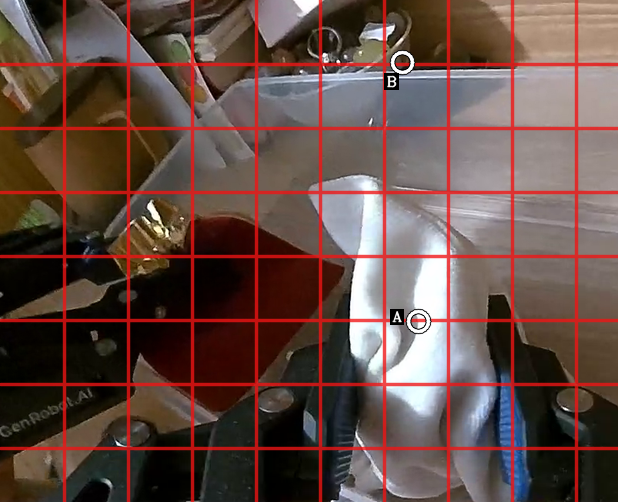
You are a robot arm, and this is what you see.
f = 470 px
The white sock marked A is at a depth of 9 centimeters.
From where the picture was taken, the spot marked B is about 26 centimeters away.
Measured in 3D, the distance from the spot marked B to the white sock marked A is 22 centimeters.
